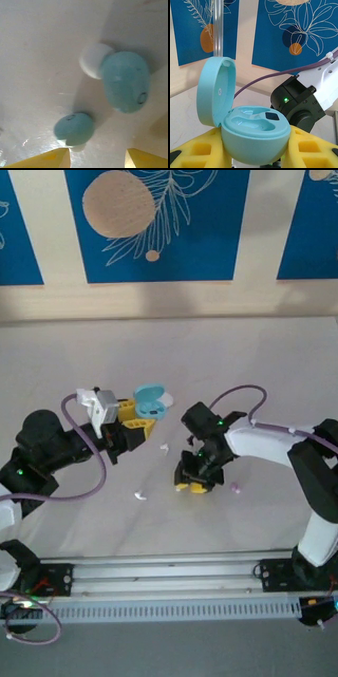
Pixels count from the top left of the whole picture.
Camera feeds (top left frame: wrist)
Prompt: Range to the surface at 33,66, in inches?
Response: 4 inches

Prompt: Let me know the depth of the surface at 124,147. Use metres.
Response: 0.09 metres

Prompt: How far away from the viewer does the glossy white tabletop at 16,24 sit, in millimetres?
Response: 79 millimetres

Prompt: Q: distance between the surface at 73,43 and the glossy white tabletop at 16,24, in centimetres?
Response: 3 centimetres

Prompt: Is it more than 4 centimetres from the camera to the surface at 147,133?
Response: yes

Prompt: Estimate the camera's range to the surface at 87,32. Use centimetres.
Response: 7 centimetres

